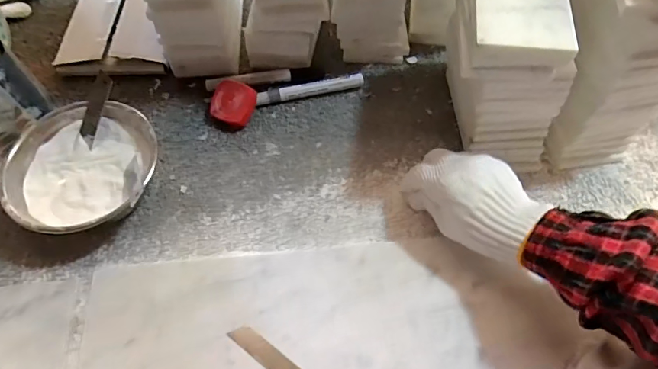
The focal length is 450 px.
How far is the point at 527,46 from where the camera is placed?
34.3cm

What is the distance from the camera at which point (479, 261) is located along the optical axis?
425 mm

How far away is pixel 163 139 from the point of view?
0.510 metres

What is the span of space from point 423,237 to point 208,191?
231 millimetres

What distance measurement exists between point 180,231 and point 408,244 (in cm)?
23.1

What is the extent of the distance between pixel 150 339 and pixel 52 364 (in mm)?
83

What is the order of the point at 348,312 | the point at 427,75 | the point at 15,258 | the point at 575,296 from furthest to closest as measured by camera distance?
the point at 427,75, the point at 15,258, the point at 348,312, the point at 575,296

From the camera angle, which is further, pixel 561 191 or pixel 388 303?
pixel 561 191

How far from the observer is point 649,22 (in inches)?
13.40

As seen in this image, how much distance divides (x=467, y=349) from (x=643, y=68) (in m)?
0.284

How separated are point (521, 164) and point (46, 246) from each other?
49.5cm

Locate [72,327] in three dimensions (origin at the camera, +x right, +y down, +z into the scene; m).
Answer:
(-0.231, 0.129, 0.403)

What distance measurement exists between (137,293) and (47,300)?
0.085 metres

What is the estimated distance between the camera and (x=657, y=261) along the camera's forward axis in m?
0.301

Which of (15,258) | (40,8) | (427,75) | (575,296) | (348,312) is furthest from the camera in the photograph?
(40,8)

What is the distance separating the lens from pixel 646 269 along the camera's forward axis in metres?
0.302

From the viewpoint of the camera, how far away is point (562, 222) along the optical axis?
35.3 centimetres

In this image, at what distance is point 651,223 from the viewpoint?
314 millimetres

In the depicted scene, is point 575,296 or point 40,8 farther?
point 40,8

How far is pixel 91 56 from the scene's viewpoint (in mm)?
542

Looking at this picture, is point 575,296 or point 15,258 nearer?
point 575,296

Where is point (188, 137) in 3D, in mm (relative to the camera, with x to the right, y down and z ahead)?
(-162, -54, 515)

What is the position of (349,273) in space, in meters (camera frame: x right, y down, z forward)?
(0.019, 0.084, 0.419)
